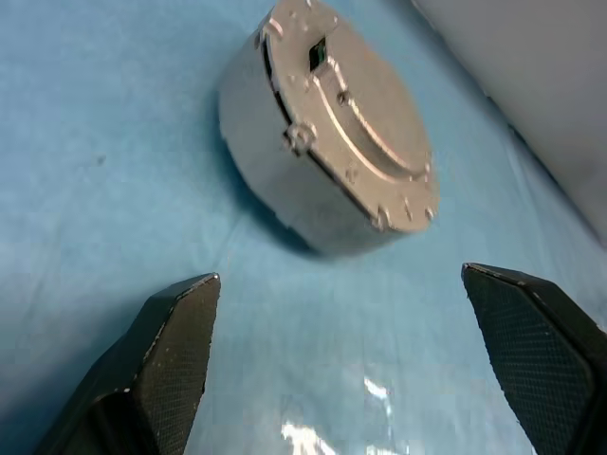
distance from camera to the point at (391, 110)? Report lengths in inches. 5.8 in
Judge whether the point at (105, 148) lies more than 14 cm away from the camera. No
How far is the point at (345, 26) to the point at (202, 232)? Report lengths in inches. 4.1 in
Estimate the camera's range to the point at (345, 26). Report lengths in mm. 152 mm
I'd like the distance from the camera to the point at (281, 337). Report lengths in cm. 12.3 cm
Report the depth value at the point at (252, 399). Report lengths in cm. 10.9 cm
